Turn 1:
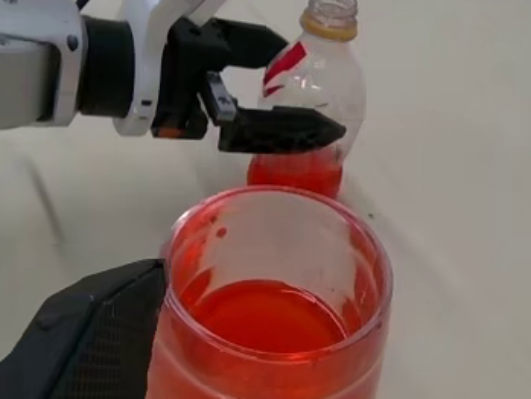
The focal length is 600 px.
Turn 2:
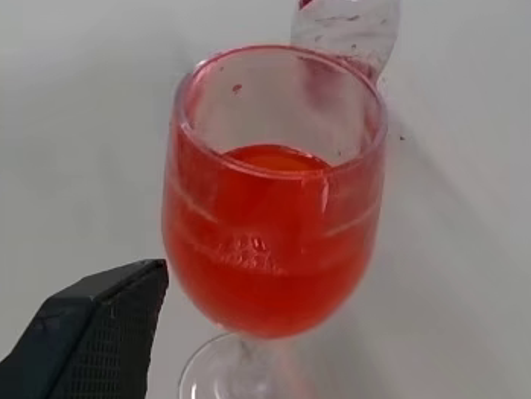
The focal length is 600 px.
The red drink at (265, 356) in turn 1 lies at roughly 14.2cm from the camera.
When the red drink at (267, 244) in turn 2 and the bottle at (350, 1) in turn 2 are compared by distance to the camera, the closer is the red drink.
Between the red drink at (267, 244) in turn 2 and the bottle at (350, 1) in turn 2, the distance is 20.9cm.
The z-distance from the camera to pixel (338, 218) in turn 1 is 18.2cm.
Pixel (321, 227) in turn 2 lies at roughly 16.9cm from the camera.
